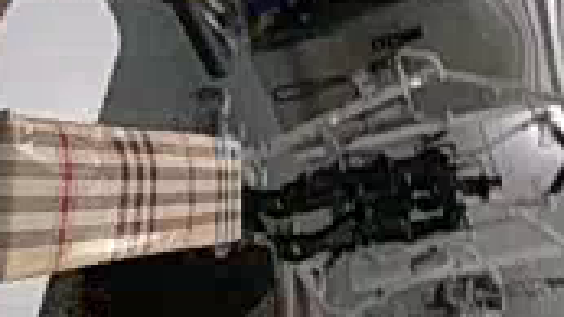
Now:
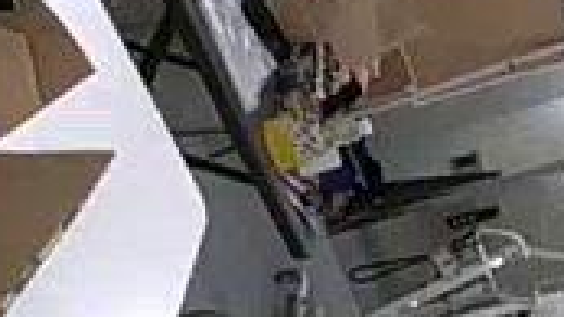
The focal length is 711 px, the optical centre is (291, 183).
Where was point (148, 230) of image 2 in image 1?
[61, 54]
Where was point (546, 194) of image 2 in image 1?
[469, 17]
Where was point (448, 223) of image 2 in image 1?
[371, 44]
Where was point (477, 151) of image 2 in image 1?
out of view
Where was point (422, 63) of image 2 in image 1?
out of view
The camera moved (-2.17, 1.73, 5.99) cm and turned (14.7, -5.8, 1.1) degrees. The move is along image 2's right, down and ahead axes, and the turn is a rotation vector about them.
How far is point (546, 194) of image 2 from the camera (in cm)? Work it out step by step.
In image 1: (469, 17)
Lens distortion: small
Corrected for the turn = (469, 17) rotated by (-14.7, 5.8, -1.1) degrees = (541, 196)
Shift in x = 541 − 546 = -5 px, too small to triangulate
Depth ≈ 458.7 cm
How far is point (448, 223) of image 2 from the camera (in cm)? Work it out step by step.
In image 1: (371, 44)
Lens distortion: small
Corrected for the turn = (371, 44) rotated by (-14.7, 5.8, -1.1) degrees = (442, 225)
Shift in x = 442 − 448 = -6 px, too small to triangulate
Depth ≈ 474.5 cm
